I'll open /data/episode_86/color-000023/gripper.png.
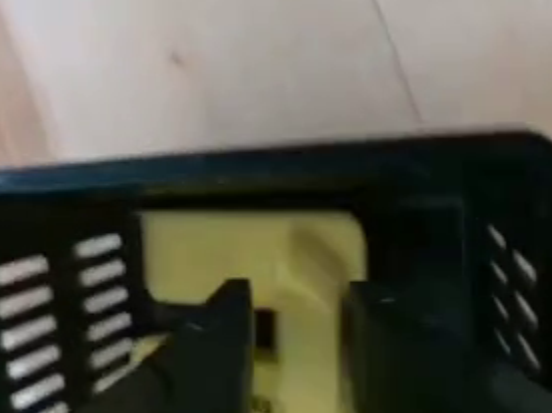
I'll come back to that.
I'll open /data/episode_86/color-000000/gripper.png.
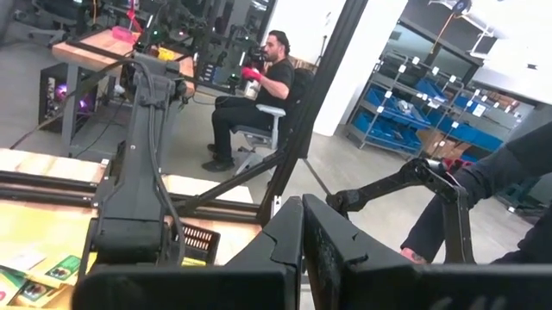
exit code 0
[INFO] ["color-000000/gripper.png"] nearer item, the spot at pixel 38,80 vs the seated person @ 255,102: The seated person @ 255,102
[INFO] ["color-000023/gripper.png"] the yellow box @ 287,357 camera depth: 11 centimeters
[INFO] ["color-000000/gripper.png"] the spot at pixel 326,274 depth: 7 centimeters
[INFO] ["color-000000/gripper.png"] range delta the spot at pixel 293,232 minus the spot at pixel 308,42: -422 centimeters
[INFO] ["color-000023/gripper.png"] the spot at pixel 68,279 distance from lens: 14 centimeters
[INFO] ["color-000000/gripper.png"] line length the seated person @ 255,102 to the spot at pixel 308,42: 244 centimeters
